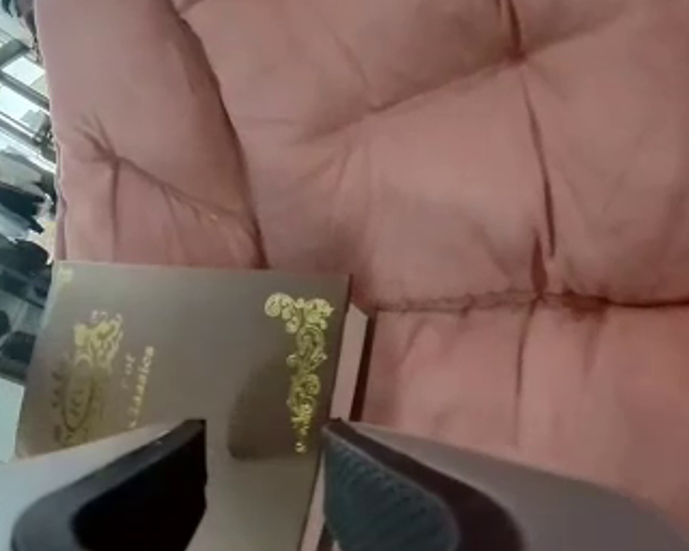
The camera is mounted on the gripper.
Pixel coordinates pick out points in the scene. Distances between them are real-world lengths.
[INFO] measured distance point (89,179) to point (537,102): 34.4 centimeters
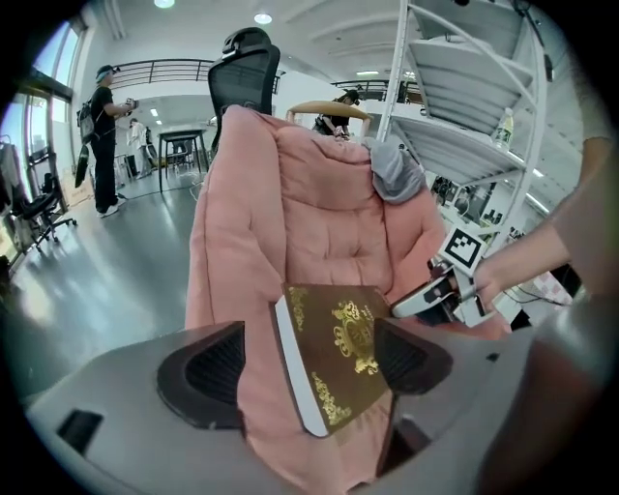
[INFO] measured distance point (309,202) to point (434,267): 31.6 centimeters
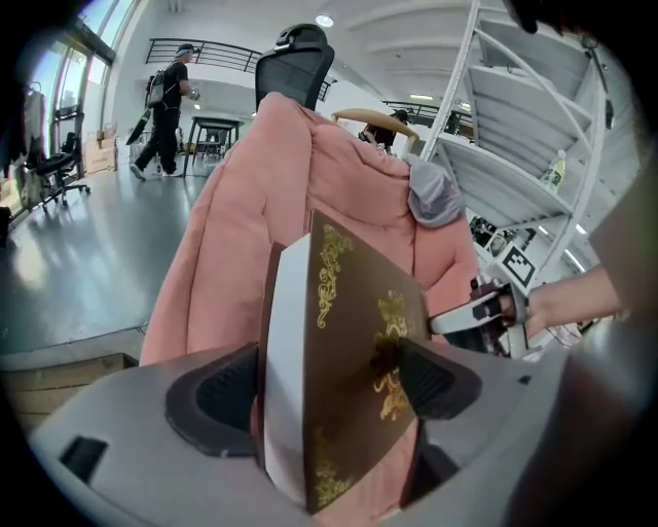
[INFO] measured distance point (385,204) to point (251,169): 32.4 centimeters
